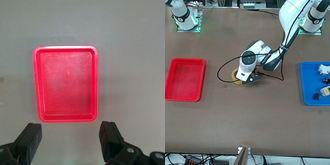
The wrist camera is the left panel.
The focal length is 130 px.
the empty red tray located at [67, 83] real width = 27 cm.
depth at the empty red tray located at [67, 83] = 59 cm.
